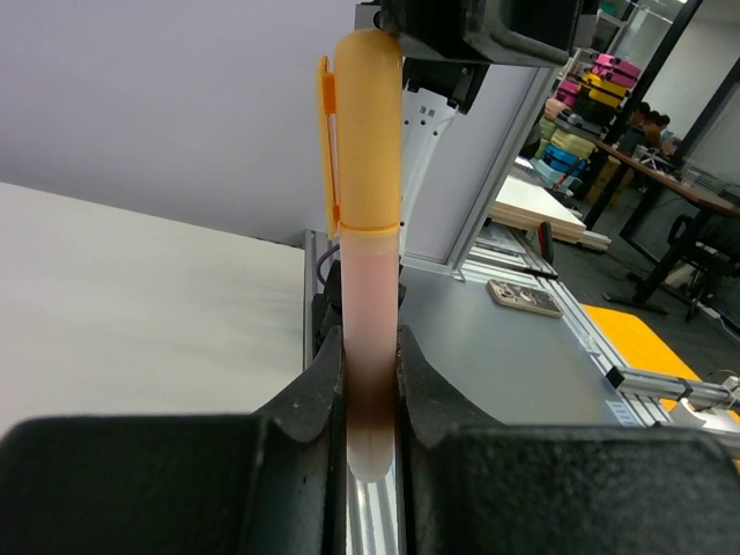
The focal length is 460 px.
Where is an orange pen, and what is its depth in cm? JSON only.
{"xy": [361, 93], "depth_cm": 9.2}
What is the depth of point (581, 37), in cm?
14.9
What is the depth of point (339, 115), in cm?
9.5
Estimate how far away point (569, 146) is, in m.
4.26
